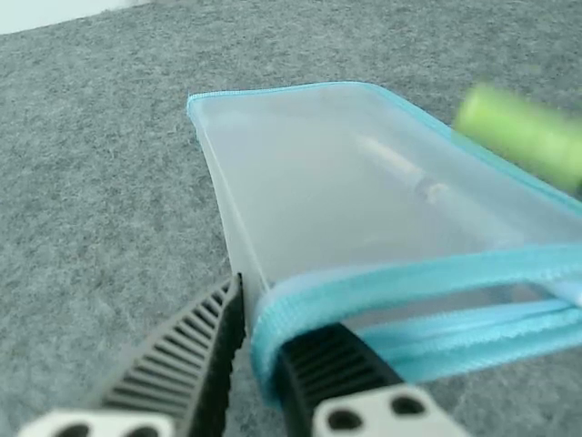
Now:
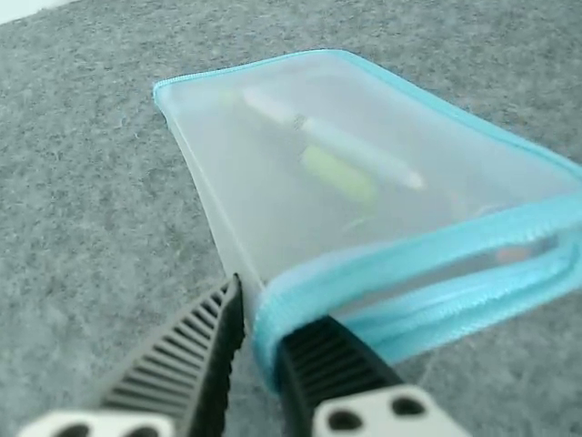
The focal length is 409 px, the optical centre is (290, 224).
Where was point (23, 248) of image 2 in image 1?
[75, 239]
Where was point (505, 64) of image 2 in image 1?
[553, 107]
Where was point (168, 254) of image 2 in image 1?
[213, 260]
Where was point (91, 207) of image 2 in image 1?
[142, 206]
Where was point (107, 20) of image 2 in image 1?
[167, 27]
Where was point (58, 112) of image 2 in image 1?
[116, 112]
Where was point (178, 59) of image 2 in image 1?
[233, 71]
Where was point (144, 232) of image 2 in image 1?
[190, 236]
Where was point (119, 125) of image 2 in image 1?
[173, 129]
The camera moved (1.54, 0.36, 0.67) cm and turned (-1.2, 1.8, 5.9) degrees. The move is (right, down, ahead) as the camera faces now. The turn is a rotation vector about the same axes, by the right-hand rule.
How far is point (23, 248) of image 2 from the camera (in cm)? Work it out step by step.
Same point in image 1: (75, 239)
Lens distortion: small
Corrected for the turn = (75, 239) rotated by (1.2, -1.8, -5.9) degrees = (61, 254)
Parallax in x = 61 − 23 = 38 px
Pixels from centre = 61 − 290 = -229 px
Depth = (focal length × move right − pixels from centre × move ahead) / parallax = (409 × 1.54 − (-229) × 0.67) / 38 = (629.86 − (-153.43)) / 38 = 783.29 / 38 = 20.6 cm
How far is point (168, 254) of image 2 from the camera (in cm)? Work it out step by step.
Same point in image 1: (213, 260)
Lens distortion: small
Corrected for the turn = (213, 260) rotated by (1.2, -1.8, -5.9) degrees = (203, 260)
Parallax in x = 203 − 168 = 35 px
Pixels from centre = 203 − 290 = -87 px
Depth = (focal length × move right − pixels from centre × move ahead) / parallax = (409 × 1.54 − (-87) × 0.67) / 35 = (629.86 − (-58.29)) / 35 = 688.15 / 35 = 19.7 cm
